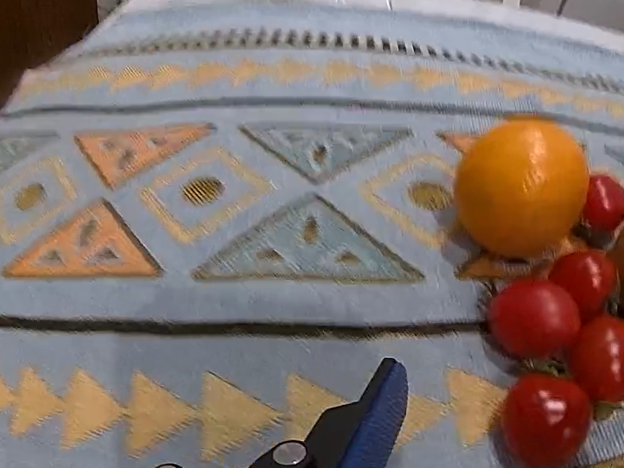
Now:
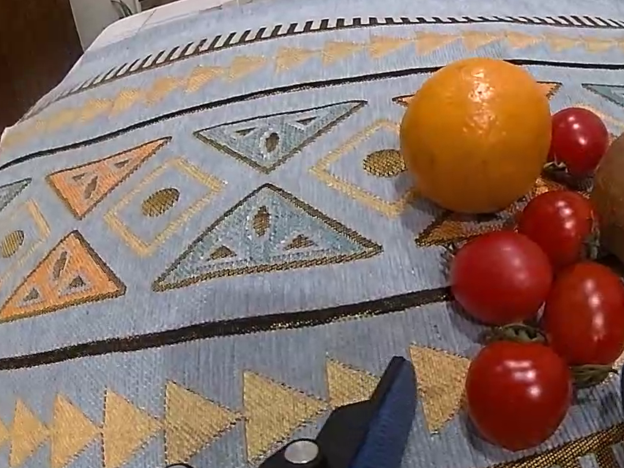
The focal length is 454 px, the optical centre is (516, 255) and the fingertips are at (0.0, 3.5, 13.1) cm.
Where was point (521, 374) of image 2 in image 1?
[552, 404]
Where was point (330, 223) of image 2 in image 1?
[377, 244]
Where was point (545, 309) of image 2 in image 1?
[572, 350]
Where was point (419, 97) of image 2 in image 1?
[479, 145]
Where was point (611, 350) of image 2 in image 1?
[623, 390]
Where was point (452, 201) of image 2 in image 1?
[495, 243]
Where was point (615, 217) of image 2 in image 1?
out of view
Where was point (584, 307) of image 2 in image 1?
[605, 352]
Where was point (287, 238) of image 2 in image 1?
[335, 252]
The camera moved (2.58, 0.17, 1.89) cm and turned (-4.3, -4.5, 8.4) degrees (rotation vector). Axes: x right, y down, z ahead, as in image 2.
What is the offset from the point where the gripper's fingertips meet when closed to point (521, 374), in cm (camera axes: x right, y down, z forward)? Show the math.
Match in image 1: (552, 404)
Lens distortion: small
With the camera's turn undone = (552, 404) rotated by (4.3, 4.5, -8.4) degrees = (606, 359)
Shift in x = 606 - 521 = 85 px
Pixels from centre = 606 - 516 = 90 px
Depth = (focal length * move right - pixels from centre * move ahead) / shift = (454 * 2.58 - 90 * 1.89) / 85 = (1171.32 - 170.1) / 85 = 1001.22 / 85 = 11.8 cm
Right of the camera = (x - centre x) * depth / focal length = (521 - 516) * 11.8 / 454 = 0.1 cm
Down from the camera = (y - centre y) * depth / focal length = (374 - 255) * 11.8 / 454 = 3.1 cm
Offset = (right, down, depth) - fingertips = (0.1, 3.1, 11.8) - (0.0, 3.5, 13.1) = (0.1, -0.4, -1.3) cm
If I closed now, would that point be between the fingertips? yes
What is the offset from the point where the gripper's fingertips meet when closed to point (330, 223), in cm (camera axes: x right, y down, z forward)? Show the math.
Match in image 1: (377, 244)
Lens distortion: too large to triangulate
Depth by eye ≈ 15.3 cm
Right of the camera ≈ -6.7 cm
Down from the camera ≈ -1.2 cm
Offset = (right, down, depth) - fingertips = (-6.7, -1.2, 15.3) - (0.0, 3.5, 13.1) = (-6.7, -4.7, 2.2) cm
If I closed now, would that point be between the fingertips? no
